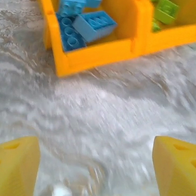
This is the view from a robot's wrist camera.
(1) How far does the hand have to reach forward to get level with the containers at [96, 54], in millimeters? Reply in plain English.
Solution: Along where the gripper points, the separation between its tips and the containers at [96, 54] is 177mm.
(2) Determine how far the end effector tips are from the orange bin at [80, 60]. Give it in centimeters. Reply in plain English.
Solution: The gap between the jaw tips and the orange bin at [80, 60] is about 17.2cm.
